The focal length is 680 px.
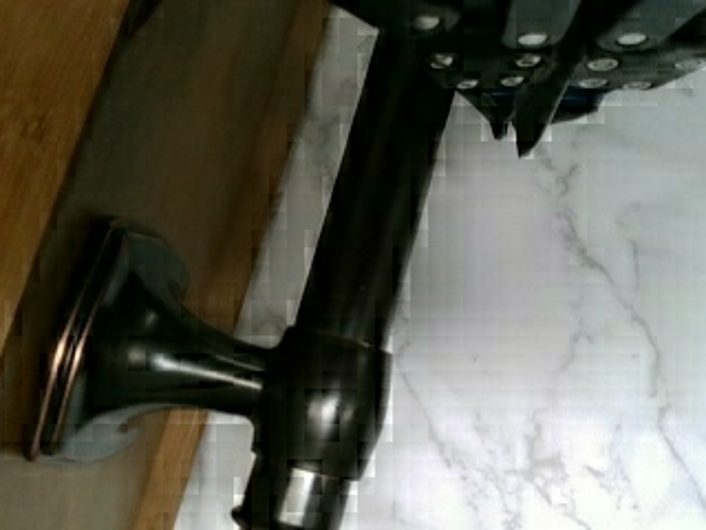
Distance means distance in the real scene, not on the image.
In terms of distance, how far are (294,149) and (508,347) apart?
99 millimetres

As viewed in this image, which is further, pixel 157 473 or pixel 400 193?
pixel 157 473

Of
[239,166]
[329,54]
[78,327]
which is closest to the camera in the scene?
[78,327]

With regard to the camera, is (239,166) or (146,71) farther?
(239,166)

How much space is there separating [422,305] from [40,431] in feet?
0.424

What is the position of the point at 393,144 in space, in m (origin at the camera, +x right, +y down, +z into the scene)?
(0.009, -0.025, 0.143)

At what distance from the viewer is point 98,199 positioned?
0.126 meters

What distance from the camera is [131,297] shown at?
13.3 centimetres

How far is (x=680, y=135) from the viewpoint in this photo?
0.751 ft

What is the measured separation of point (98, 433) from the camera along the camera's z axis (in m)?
0.136

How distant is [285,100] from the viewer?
22.4 centimetres

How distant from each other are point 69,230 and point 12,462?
4.2 cm

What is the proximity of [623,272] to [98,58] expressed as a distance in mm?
174

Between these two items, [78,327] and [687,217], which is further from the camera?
[687,217]

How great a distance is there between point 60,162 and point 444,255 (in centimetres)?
14.0

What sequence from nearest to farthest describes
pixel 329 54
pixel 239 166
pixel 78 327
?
pixel 78 327 → pixel 239 166 → pixel 329 54

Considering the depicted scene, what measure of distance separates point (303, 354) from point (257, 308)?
0.094 meters

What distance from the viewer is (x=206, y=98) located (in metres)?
0.164

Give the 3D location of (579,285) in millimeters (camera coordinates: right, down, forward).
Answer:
(75, 7, 223)

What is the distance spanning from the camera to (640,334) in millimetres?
218

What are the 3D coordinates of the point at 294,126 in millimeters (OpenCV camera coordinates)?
(-20, -47, 234)

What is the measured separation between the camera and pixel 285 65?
0.218m

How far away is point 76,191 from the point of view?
11.8 centimetres
